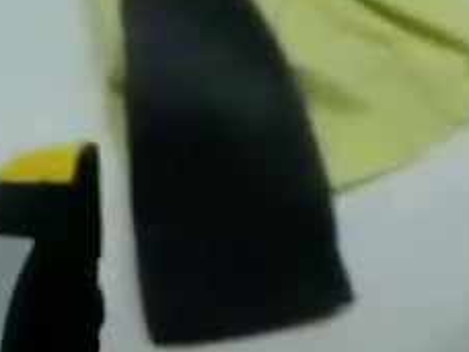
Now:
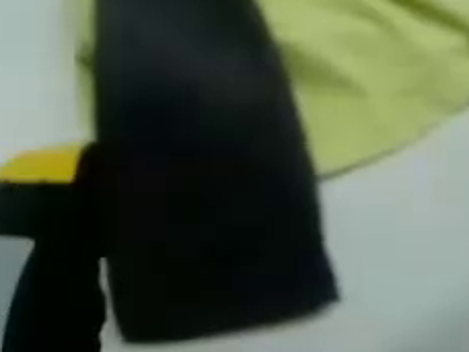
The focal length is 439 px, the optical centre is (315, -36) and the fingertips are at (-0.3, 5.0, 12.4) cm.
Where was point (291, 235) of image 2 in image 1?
[307, 244]
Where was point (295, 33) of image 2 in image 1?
[307, 58]
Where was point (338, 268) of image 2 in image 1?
[352, 274]
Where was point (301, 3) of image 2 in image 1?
[313, 29]
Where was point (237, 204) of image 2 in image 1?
[258, 215]
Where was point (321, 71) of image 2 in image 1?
[333, 92]
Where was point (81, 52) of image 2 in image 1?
[111, 80]
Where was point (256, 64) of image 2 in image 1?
[271, 86]
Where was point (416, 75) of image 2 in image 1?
[422, 94]
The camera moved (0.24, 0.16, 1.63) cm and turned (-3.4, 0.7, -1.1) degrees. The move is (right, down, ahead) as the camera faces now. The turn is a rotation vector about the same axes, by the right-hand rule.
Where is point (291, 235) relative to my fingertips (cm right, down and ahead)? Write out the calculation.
Same point in image 1: (307, 244)
Lens distortion: too large to triangulate
Depth by eye: about 14.9 cm
Right of the camera: about -1.0 cm
Down from the camera: about 10.7 cm
Offset = (right, down, depth) - fingertips = (-1.0, 10.7, 14.9) - (-0.3, 5.0, 12.4) = (-0.7, 5.7, 2.5) cm
Is that point where the fingertips would close? no
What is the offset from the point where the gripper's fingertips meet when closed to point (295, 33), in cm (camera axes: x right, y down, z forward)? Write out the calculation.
Same point in image 1: (307, 58)
Lens distortion: small
With the camera's turn undone = (307, 58) rotated by (3.4, -0.7, 1.1) degrees = (300, 31)
Parallax in x = 300 - 295 = 5 px, too small to triangulate
Depth by eye: about 21.7 cm
Right of the camera = (x - centre x) * depth / focal length = (295 - 315) * 21.7 / 439 = -1.0 cm
Down from the camera = (y - centre y) * depth / focal length = (33 - (-36)) * 21.7 / 439 = 3.4 cm
Offset = (right, down, depth) - fingertips = (-1.0, 3.4, 21.7) - (-0.3, 5.0, 12.4) = (-0.7, -1.6, 9.3) cm
Is that point where the fingertips would close? no
